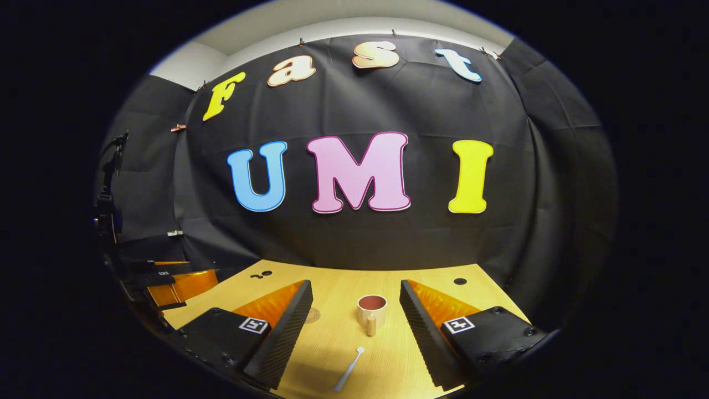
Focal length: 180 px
Pick the nearer of the spot at pixel (350, 237) and the spot at pixel (393, 155).
the spot at pixel (393, 155)

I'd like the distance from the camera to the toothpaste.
no toothpaste in view

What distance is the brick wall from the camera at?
brick wall not found

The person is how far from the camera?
not in the image

